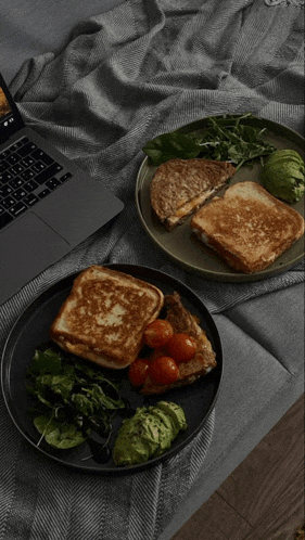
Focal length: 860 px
- distance the toasted bread slice at pixel (106, 317) to the roasted cherry tomato cluster at pixel (162, 355): 8.6cm.
- the toasted bread slice at pixel (106, 317) depth value: 101.4cm.
- the roasted cherry tomato cluster range from camera: 97.4cm.
